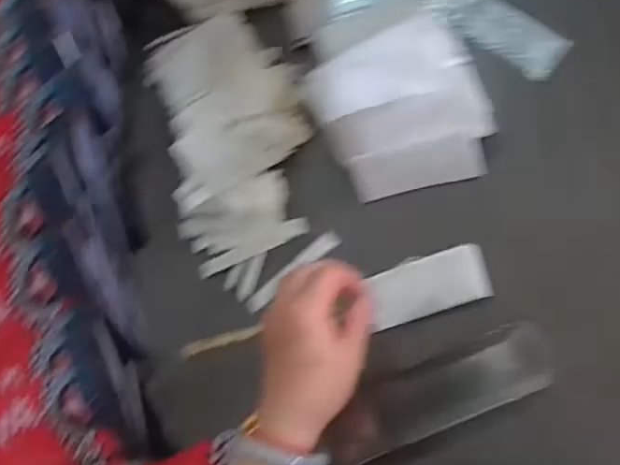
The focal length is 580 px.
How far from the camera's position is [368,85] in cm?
42.0

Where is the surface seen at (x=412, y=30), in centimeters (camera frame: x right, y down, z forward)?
(7.0, -15.9, 42.6)

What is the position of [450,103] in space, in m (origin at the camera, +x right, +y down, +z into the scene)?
(0.102, -0.101, 0.426)

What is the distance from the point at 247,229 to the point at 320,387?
172 millimetres

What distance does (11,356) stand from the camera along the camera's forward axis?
1.753ft

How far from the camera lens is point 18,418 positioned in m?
0.536

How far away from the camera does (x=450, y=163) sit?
1.417 ft

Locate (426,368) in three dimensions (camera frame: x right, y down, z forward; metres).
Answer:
(0.089, 0.104, 0.428)

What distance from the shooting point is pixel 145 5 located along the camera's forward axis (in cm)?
56.9

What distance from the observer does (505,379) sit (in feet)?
1.313

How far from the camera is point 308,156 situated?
50.1 centimetres

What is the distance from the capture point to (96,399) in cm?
50.0

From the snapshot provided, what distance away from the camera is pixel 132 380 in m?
0.508
